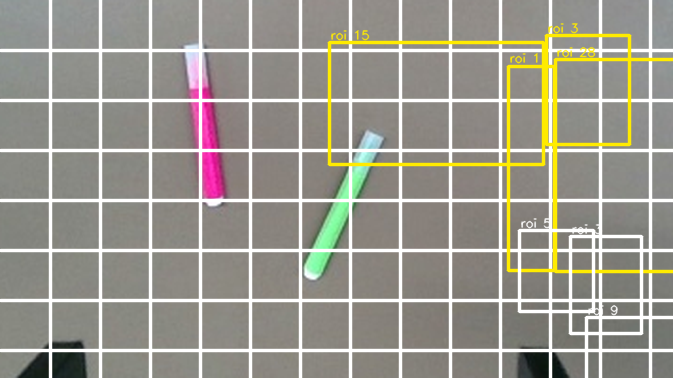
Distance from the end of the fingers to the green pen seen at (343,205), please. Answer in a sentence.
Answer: The Euclidean distance from the gripper fingertips to the green pen seen at (343,205) is 17.2 inches.
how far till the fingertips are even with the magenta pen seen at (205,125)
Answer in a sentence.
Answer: Along the tool axis, the magenta pen seen at (205,125) sits beyond the tool tip by 16.9 inches.
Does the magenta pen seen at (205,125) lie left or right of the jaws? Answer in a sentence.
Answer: The magenta pen seen at (205,125) is positioned to the gripper's left.
